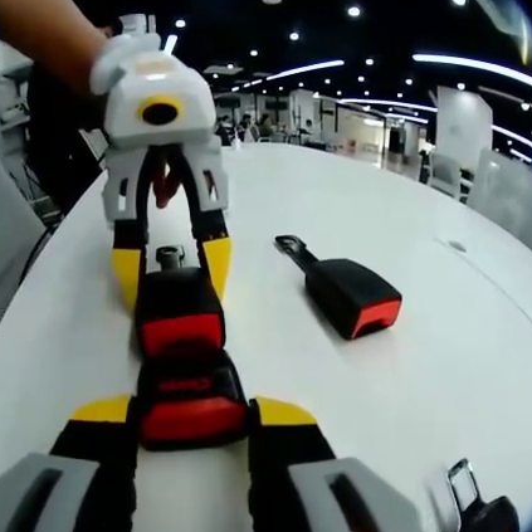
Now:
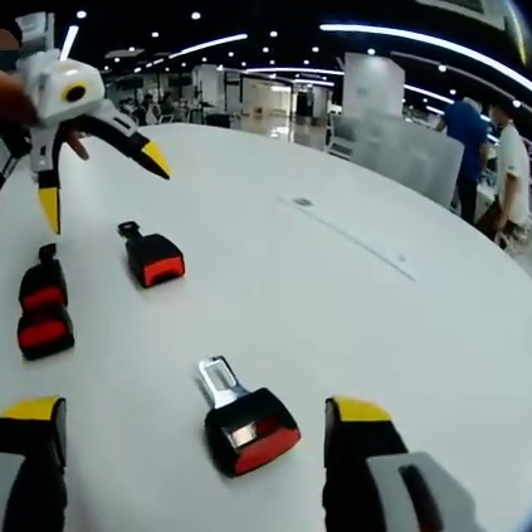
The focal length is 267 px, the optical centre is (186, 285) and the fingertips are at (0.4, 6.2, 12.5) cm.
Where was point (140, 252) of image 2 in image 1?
[338, 283]
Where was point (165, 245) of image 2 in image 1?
[373, 279]
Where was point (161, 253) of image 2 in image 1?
[376, 290]
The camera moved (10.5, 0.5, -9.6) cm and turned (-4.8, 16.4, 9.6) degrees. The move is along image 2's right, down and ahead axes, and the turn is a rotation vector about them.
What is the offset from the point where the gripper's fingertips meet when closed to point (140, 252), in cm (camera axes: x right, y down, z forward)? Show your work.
Match in image 1: (338, 283)
Lens distortion: too large to triangulate
Estimated depth ≈ 27.6 cm
Right of the camera = (x - centre x) · depth / focal length = (140 - 186) · 27.6 / 267 = -4.8 cm
Down from the camera = (y - centre y) · depth / focal length = (252 - 285) · 27.6 / 267 = -3.4 cm
Offset = (right, down, depth) - fingertips = (-4.8, -3.4, 27.6) - (0.4, 6.2, 12.5) = (-5.2, -9.6, 15.1) cm
Would closing now pinch that exact spot? no
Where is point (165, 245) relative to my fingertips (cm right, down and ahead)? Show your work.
Match in image 1: (373, 279)
Lens distortion: too large to triangulate
Estimated depth ≈ 28.3 cm
Right of the camera = (x - centre x) · depth / focal length = (165 - 186) · 28.3 / 267 = -2.2 cm
Down from the camera = (y - centre y) · depth / focal length = (245 - 285) · 28.3 / 267 = -4.2 cm
Offset = (right, down, depth) - fingertips = (-2.2, -4.2, 28.3) - (0.4, 6.2, 12.5) = (-2.6, -10.4, 15.8) cm
Would closing now pinch that exact spot? no
